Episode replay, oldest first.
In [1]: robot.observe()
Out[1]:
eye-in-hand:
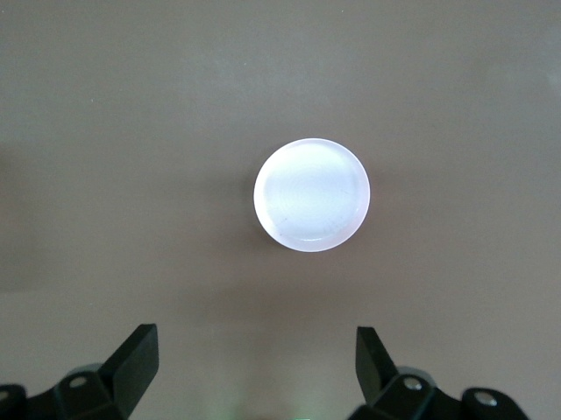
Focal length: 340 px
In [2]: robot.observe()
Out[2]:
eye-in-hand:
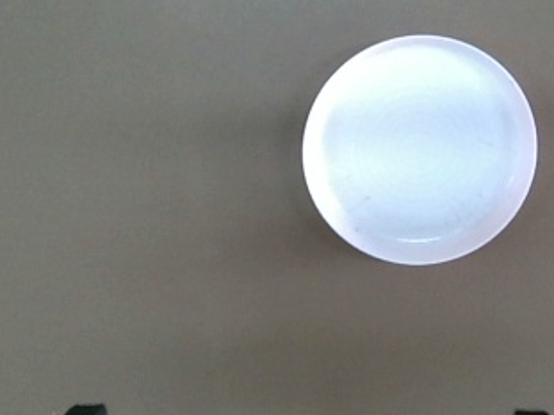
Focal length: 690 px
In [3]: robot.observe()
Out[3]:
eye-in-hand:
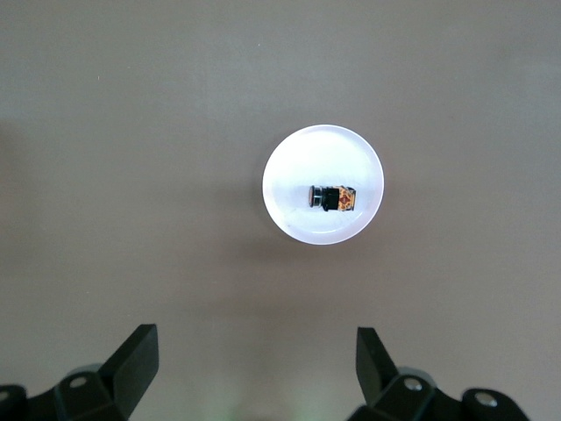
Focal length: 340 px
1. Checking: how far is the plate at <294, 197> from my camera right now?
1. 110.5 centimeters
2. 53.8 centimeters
2
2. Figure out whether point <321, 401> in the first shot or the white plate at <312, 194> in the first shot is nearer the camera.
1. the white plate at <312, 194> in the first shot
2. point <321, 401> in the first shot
1
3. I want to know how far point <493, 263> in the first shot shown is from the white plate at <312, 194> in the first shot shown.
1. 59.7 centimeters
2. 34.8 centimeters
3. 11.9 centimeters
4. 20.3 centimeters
2
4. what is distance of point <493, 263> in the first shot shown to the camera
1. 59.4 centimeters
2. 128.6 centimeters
1
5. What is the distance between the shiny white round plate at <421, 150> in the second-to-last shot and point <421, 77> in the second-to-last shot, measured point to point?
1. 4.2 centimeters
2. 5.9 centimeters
2
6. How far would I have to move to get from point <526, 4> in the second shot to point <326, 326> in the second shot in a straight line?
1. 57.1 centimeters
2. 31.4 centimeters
2
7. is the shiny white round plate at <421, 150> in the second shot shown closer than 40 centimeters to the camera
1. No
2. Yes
1
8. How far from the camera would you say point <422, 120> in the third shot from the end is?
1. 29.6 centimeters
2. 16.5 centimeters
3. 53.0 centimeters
3
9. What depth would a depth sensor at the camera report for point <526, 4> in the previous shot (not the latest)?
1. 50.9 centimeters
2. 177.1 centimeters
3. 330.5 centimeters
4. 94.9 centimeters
1
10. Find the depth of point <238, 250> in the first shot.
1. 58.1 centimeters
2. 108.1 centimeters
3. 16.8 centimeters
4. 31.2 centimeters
1
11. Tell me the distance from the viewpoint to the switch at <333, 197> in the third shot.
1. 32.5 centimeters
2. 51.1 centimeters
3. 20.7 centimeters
2
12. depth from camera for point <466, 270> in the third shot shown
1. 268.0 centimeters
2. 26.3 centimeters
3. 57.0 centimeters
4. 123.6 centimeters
3
